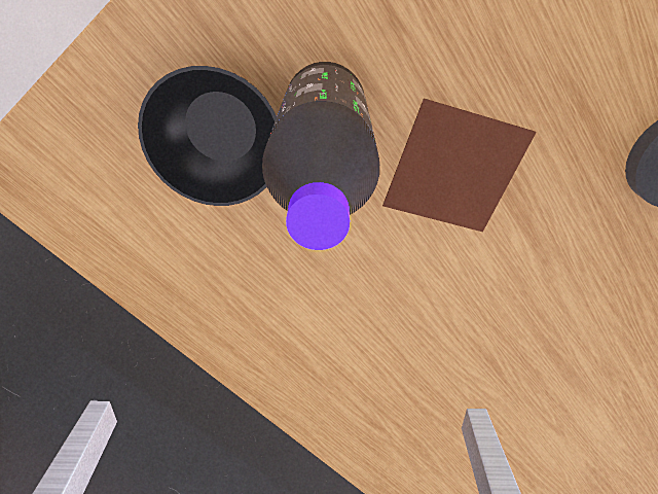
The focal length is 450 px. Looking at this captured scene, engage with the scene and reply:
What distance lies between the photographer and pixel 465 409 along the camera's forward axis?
1.975 ft

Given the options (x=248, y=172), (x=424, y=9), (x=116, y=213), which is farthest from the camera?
(x=116, y=213)

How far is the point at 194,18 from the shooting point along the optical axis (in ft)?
1.16

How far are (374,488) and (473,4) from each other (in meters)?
0.67

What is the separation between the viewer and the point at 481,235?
458 millimetres

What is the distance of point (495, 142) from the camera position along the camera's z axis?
0.40 meters

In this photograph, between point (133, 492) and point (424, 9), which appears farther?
point (133, 492)

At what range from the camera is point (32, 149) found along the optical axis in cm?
41.3

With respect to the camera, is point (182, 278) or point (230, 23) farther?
point (182, 278)

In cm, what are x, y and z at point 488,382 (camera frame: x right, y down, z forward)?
(20.4, 17.3, 57.4)

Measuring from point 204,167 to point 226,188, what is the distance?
0.03m

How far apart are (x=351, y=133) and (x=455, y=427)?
20.37 inches

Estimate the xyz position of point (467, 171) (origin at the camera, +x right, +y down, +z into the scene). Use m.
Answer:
(0.129, -0.070, 0.418)

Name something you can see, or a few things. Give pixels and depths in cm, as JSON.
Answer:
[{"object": "bowl", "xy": [207, 134], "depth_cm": 40.0}, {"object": "bottle", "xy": [322, 154], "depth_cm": 23.1}, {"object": "tile", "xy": [457, 166], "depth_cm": 41.6}]

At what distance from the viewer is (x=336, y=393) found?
0.59 m

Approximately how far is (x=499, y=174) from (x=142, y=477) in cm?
60.8

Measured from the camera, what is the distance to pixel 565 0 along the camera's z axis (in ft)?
1.13

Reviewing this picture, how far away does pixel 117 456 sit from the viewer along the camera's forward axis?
0.61 metres
